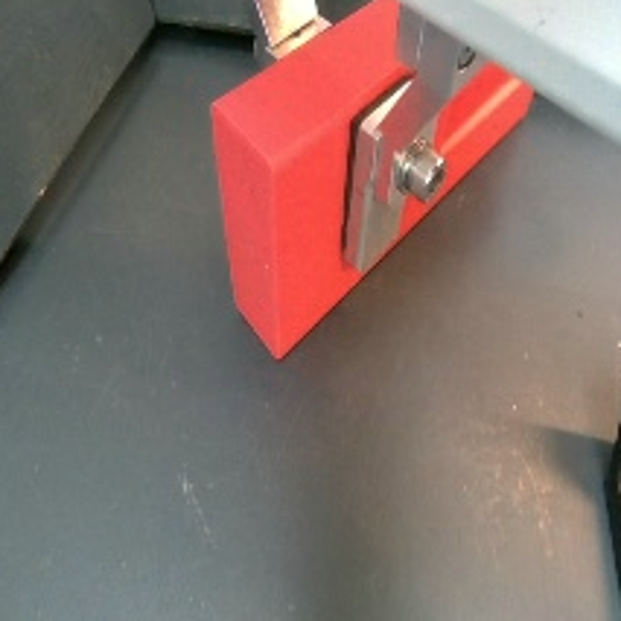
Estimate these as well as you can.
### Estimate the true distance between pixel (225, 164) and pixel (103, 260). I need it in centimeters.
Around 7.5 centimeters.

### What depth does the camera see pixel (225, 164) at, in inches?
4.9 inches or so.

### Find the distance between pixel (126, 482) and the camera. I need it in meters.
Around 0.132 meters.

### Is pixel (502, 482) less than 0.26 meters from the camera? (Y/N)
Y

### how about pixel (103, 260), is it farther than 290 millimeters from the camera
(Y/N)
N

